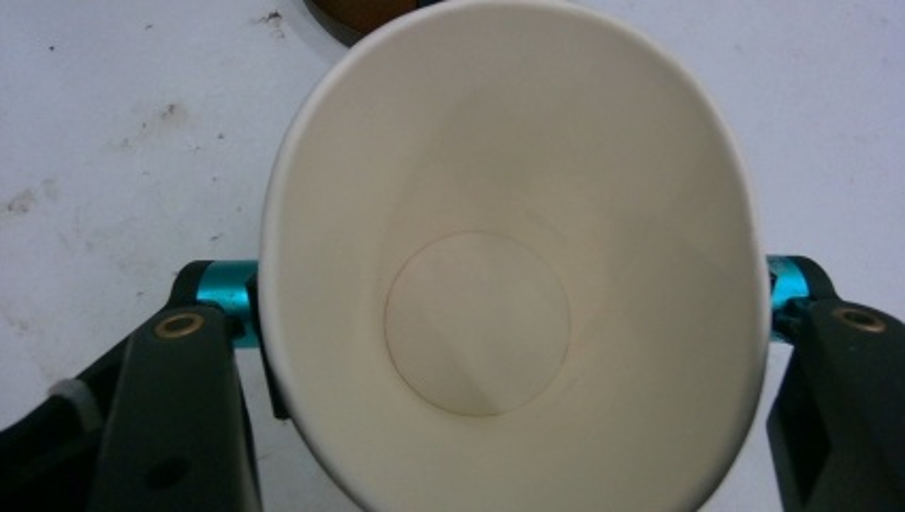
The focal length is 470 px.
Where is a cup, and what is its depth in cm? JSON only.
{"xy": [513, 265], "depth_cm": 12.1}
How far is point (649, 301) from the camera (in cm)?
9.0
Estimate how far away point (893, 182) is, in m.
0.159
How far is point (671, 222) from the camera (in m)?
0.087
